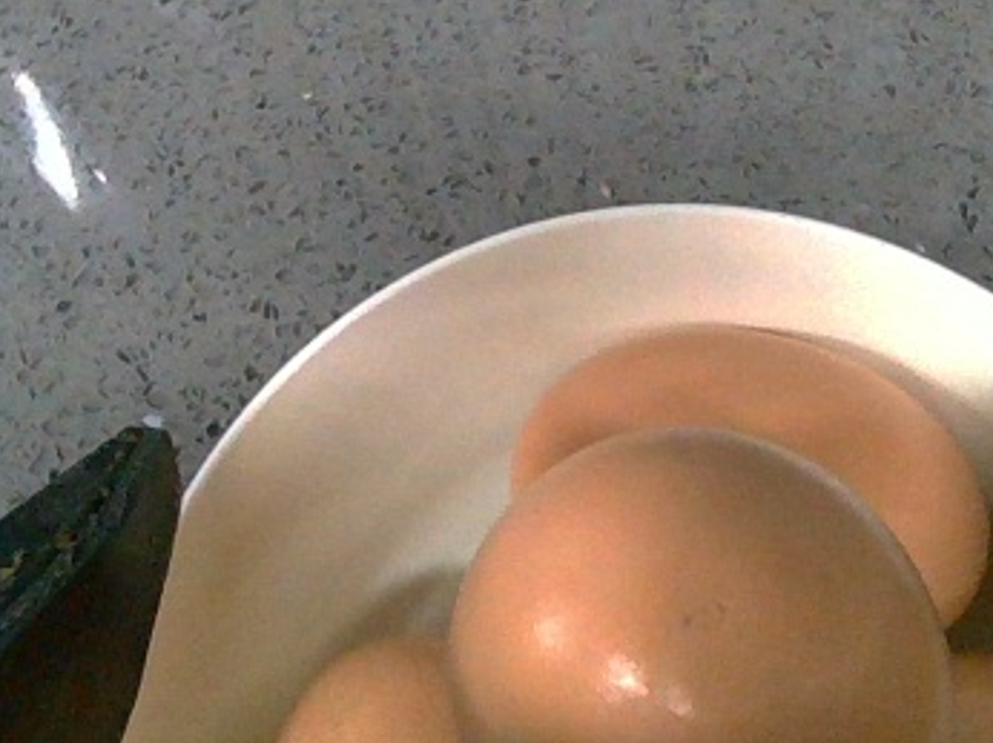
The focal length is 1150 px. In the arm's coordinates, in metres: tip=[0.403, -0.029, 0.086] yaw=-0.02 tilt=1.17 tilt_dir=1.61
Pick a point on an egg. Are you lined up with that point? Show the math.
Egg: at (704, 652)
Going straight down, the gripper lands at: (620, 472)
Gap right in the picture ≈ 0.006 m
Gap up in the picture ≈ -0.019 m
Picture right, in the arm's axes = (cos(yaw), sin(yaw)) = (cos(-0.02), sin(-0.02)) = (1.000, -0.020)
Picture up, in the arm's axes = (-sin(yaw), cos(yaw)) = (0.020, 1.000)
Move = gap right · picture right + gap up · picture up = 0.006 · (1.000, -0.020) + (-0.019) · (0.020, 1.000) = (0.006, -0.019) m
New position = tip + move = (0.403, -0.029) + (0.006, -0.019) = (0.409, -0.048) m
Length of the move = √(0.006² + (-0.019)²) = 0.01992 m
Lined up (within 0.02 m)? 0.01992 < 0.02, so yes
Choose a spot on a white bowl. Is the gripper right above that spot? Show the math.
White bowl: at (351, 489)
Going straight down, the gripper lands at: (620, 472)
Gap right in the picture ≈ -0.034 m
Gap up in the picture ≈ 0.014 m
Picture right, in the arm's axes = (cos(yaw), sin(yaw)) = (cos(-0.02), sin(-0.02)) = (1.000, -0.020)
Picture up, in the arm's axes = (-sin(yaw), cos(yaw)) = (0.020, 1.000)
Move = gap right · picture right + gap up · picture up = -0.034 · (1.000, -0.020) + 0.014 · (0.020, 1.000) = (-0.034, 0.015) m
New position = tip + move = (0.403, -0.029) + (-0.034, 0.015) = (0.369, -0.014) m
Length of the move = √((-0.034)² + 0.015²) = 0.037 m
Lined up (within 0.02 m)? 0.037 ≥ 0.02, so no
